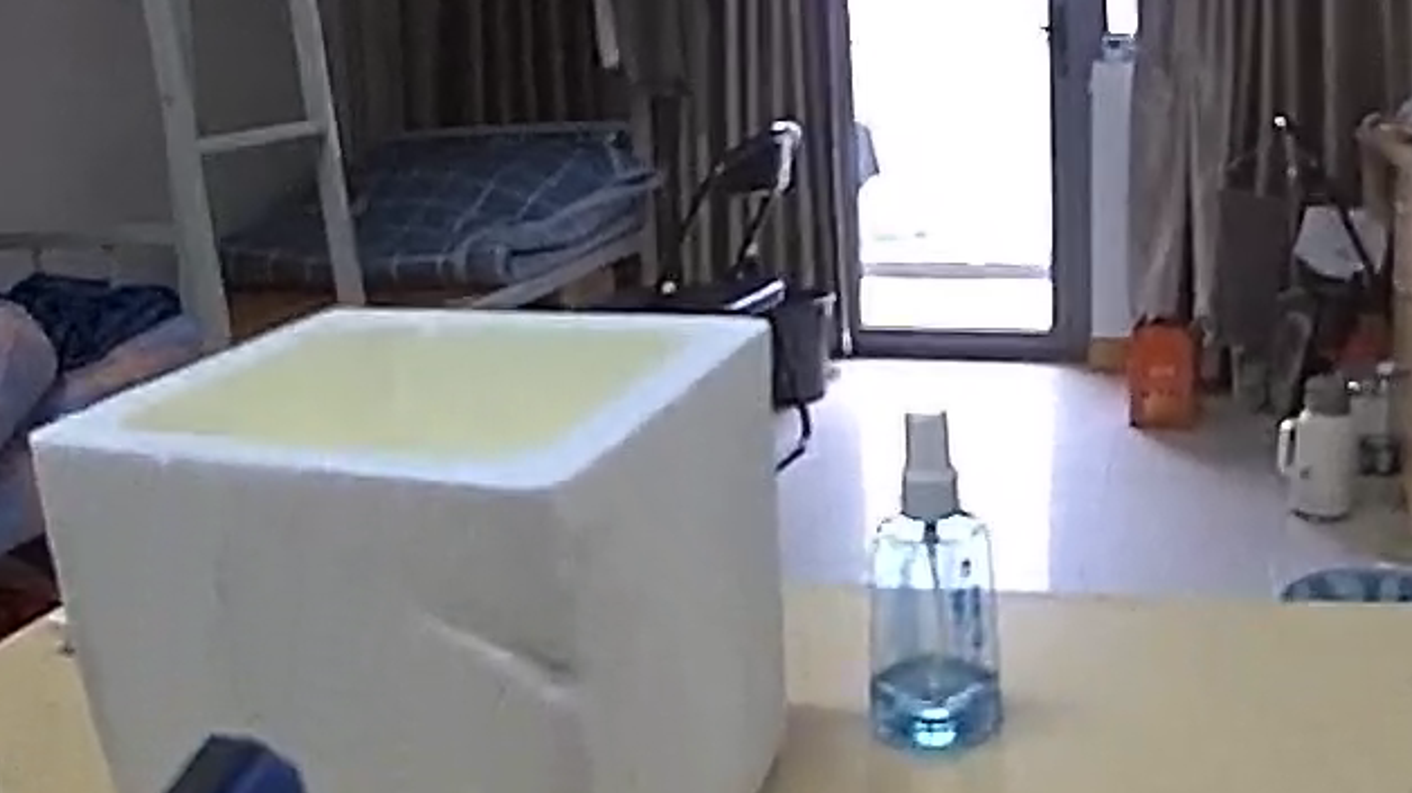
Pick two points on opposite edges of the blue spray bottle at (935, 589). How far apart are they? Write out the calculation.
Physical size ~ 12.5 cm
Opposite edges: (935, 414), (935, 751)
Apparent size = 751 - 414 = 337 px
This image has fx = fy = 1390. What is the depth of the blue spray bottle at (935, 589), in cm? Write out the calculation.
Distance from the camera = focal length * physical size / apparent size = 1390 * 12.5 / 337 = 51.6 cm
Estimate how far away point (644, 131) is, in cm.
376.3
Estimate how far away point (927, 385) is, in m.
3.739
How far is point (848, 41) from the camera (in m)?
3.860
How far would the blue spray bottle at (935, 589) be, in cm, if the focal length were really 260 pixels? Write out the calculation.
Distance from the camera = focal length * physical size / apparent size = 260 * 12.5 / 337 = 9.6 cm
